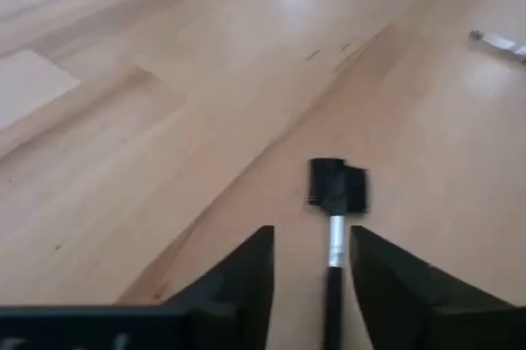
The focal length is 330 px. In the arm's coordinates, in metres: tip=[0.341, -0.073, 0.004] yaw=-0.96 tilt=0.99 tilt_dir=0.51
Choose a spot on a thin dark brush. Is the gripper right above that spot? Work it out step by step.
Thin dark brush: at (332, 266)
Going straight down, the gripper lands at: (306, 259)
Offset right in the image ≈ 0.009 m
Offset up in the image ≈ -0.004 m
Image right, in the arm's axes = (cos(yaw), sin(yaw)) = (cos(-0.96), sin(-0.96)) = (0.574, -0.819)
Image up, in the arm's axes = (-sin(yaw), cos(yaw)) = (0.819, 0.574)
Move = offset right · image right + offset up · image up = 0.009 · (0.574, -0.819) + (-0.004) · (0.819, 0.574) = (0.002, -0.010) m
New position = tip + move = (0.341, -0.073) + (0.002, -0.010) = (0.343, -0.083) m
Distance to move = √(0.002² + (-0.010)²) = 0.010 m
Lined up (within 0.02 m)? 0.010 < 0.02, so yes
